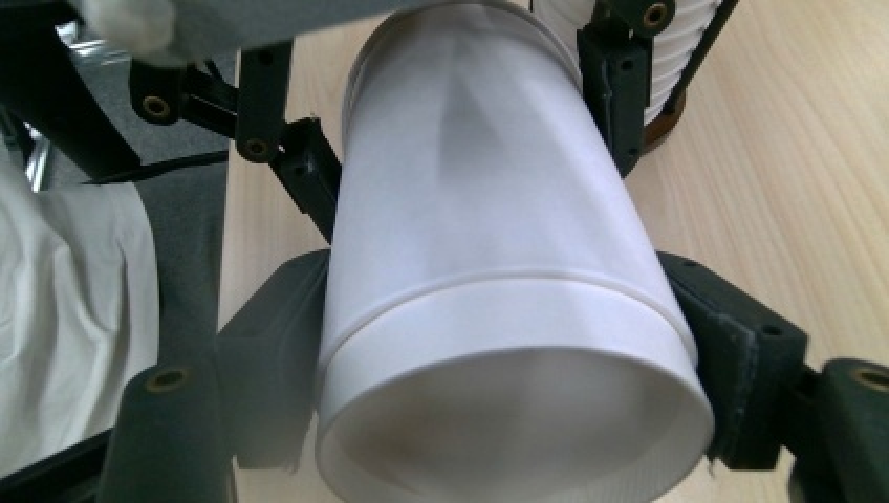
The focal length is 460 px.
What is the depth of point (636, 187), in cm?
26.5
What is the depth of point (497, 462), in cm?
8.0
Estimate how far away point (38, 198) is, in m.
0.33
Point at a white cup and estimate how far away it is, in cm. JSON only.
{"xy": [510, 386], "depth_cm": 6.7}
